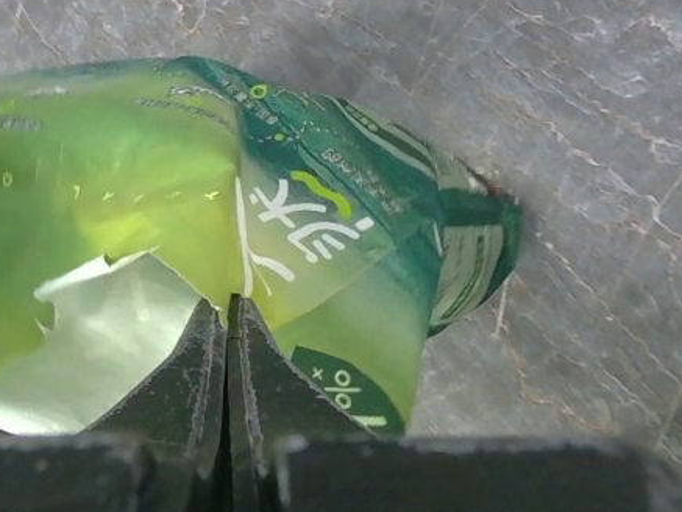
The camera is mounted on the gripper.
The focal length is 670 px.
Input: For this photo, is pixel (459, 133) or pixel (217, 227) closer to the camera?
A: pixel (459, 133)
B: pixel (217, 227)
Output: B: pixel (217, 227)
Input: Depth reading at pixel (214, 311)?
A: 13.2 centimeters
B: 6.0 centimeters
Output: A: 13.2 centimeters
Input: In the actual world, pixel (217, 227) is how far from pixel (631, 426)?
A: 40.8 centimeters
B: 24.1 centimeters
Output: B: 24.1 centimeters
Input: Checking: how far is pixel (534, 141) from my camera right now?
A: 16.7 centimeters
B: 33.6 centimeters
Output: B: 33.6 centimeters
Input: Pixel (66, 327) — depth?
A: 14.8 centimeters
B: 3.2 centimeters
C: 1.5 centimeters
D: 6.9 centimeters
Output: A: 14.8 centimeters
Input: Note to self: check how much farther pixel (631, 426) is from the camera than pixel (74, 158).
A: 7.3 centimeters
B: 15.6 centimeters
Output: B: 15.6 centimeters
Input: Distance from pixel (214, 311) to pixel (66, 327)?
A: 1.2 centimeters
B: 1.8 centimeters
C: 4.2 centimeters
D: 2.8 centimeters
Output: C: 4.2 centimeters
